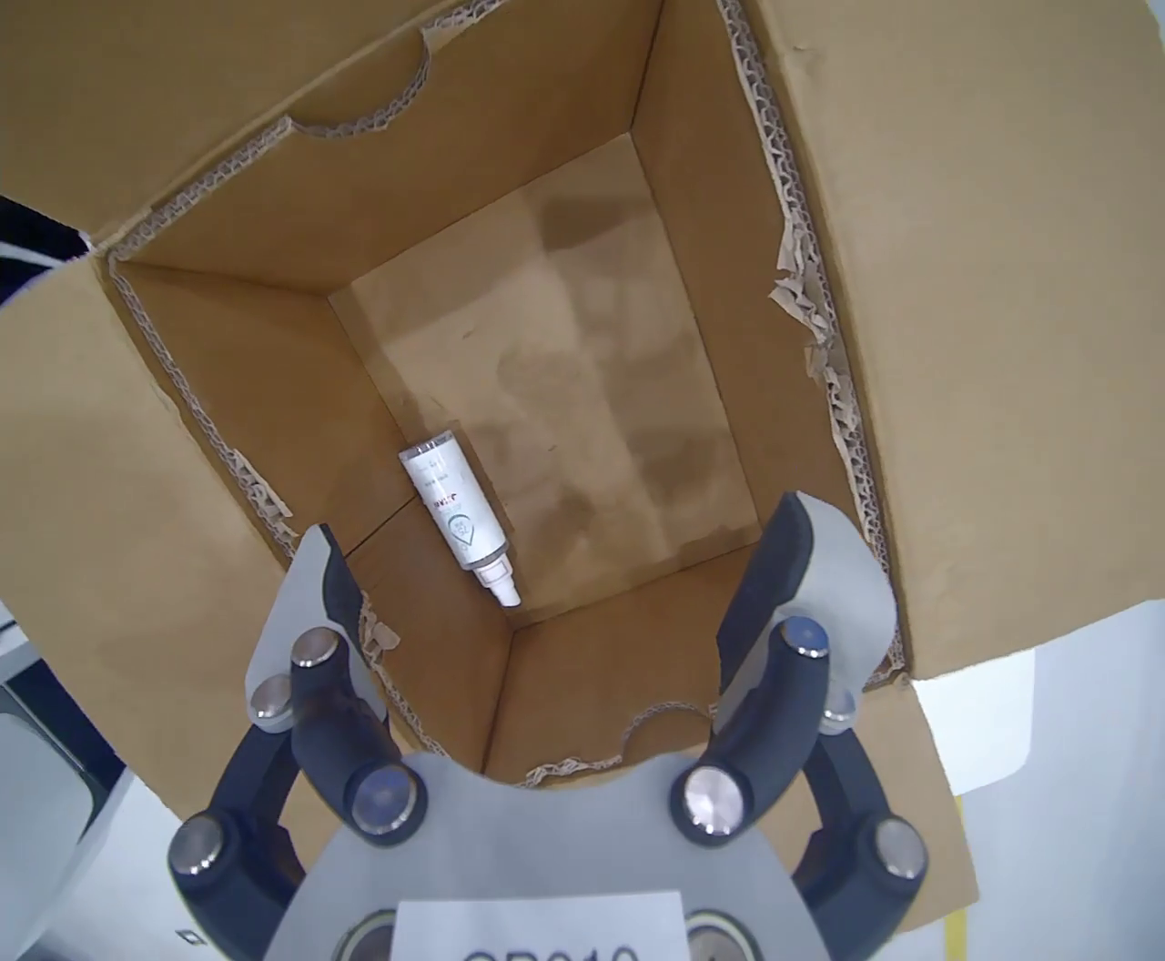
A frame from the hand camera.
what length is the white spray bottle
In metres, please.
0.140 metres
Can you tell how far the white spray bottle is from the camera? In metres, please.
0.304 metres
Can you tell whether the white spray bottle is broader than 0.022 metres? (yes/no)
yes
